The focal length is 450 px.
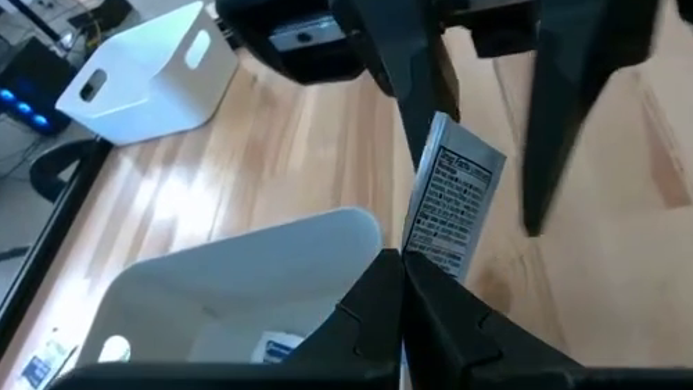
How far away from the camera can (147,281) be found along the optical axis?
0.991 ft

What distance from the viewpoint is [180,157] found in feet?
1.708

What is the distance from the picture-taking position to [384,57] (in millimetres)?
134

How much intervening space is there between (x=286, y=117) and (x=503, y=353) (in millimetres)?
432

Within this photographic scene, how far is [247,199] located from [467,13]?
0.301 m

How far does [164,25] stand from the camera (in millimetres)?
619

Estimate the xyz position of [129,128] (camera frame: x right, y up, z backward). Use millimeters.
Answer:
(-265, 81, -561)

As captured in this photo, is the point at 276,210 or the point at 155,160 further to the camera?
the point at 155,160

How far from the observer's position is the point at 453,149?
0.114m

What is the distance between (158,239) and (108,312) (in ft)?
0.538

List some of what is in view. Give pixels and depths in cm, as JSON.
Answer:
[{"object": "held packet", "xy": [453, 206], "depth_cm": 11.8}]

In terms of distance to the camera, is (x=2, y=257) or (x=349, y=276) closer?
(x=349, y=276)

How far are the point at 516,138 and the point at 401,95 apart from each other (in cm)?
21.7

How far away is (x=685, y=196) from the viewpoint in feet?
0.790

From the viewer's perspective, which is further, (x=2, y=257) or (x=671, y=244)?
(x=2, y=257)

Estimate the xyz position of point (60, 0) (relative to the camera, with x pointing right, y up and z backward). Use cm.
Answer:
(-254.3, 172.7, -409.4)

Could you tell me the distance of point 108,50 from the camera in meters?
0.641

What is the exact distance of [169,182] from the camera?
498 millimetres
